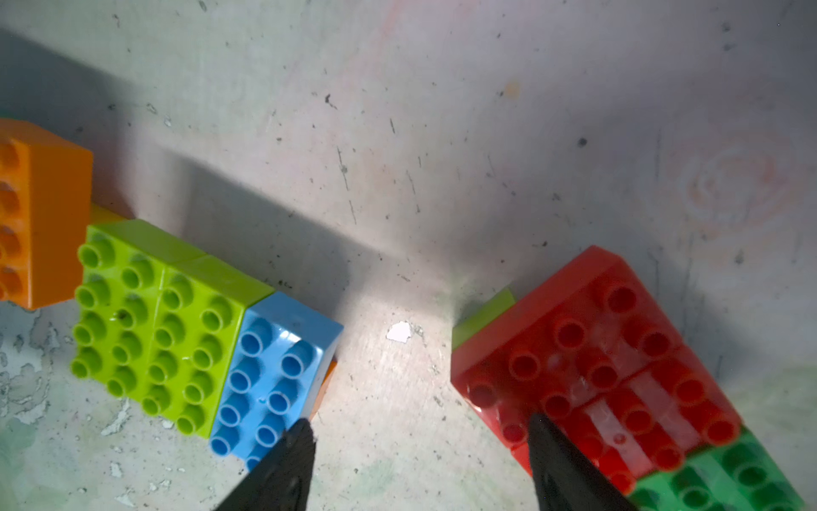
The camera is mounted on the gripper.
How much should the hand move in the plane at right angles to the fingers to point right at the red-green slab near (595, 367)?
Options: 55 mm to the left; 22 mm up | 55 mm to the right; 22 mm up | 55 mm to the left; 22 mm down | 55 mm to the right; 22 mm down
55 mm to the right; 22 mm up
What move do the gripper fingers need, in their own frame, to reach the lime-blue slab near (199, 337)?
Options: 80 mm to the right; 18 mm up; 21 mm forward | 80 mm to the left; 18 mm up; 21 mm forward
80 mm to the left; 18 mm up; 21 mm forward
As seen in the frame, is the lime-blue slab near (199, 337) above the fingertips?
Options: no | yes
yes
